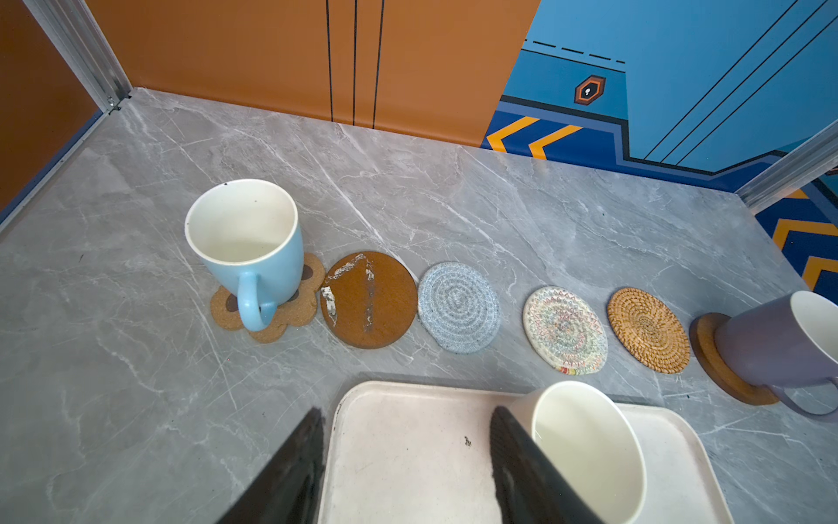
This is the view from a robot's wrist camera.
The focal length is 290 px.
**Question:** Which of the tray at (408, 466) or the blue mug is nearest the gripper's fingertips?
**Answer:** The tray.

